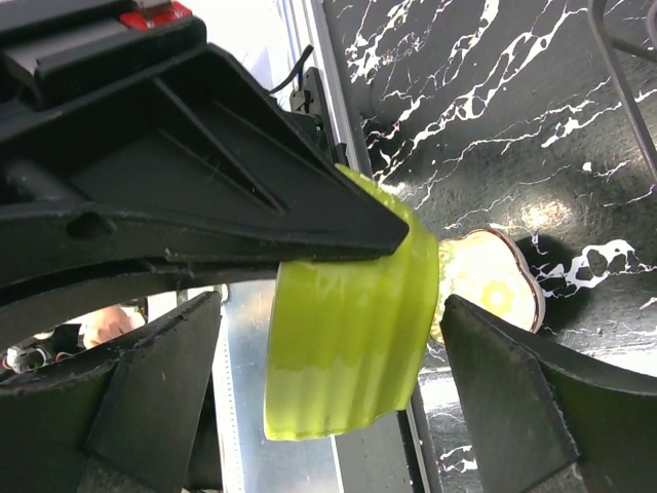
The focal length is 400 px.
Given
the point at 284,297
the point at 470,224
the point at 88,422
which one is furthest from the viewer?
the point at 470,224

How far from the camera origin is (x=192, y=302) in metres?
0.131

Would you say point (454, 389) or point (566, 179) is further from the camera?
point (454, 389)

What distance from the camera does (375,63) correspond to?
438 mm

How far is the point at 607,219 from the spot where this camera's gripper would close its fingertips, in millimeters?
203

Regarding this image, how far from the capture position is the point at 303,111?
0.531 m

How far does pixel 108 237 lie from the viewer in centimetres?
9.0

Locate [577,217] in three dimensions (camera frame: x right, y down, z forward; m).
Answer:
(0.162, -0.022, 0.263)

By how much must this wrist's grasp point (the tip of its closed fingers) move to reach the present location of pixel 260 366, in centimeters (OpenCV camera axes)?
(-11.9, 17.3, 52.2)

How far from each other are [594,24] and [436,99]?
13.1 cm

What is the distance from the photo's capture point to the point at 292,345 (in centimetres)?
11.8

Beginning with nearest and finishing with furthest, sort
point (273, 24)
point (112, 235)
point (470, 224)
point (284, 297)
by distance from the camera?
point (112, 235)
point (284, 297)
point (470, 224)
point (273, 24)

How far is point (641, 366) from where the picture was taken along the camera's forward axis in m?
0.232

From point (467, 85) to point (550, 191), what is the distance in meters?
0.120

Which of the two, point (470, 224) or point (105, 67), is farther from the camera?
point (470, 224)

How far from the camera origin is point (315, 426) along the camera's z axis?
0.136 m

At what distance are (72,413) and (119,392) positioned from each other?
14 mm

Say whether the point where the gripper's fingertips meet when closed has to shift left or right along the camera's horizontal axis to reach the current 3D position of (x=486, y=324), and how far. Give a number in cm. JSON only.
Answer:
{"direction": "right", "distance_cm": 4.3}

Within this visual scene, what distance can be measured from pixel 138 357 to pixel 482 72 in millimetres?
334

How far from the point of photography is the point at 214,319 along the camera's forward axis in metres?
0.142

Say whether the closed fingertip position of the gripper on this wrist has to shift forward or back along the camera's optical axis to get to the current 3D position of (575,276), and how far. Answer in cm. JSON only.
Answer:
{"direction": "forward", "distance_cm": 11.4}

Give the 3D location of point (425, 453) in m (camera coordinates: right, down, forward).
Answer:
(0.086, 0.188, 0.371)

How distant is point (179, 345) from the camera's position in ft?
0.358

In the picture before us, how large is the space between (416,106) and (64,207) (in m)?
0.359

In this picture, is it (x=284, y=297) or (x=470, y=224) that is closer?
(x=284, y=297)

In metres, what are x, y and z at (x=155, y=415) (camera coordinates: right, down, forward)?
(-0.042, 0.039, 0.095)

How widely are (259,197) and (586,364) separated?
0.085 metres
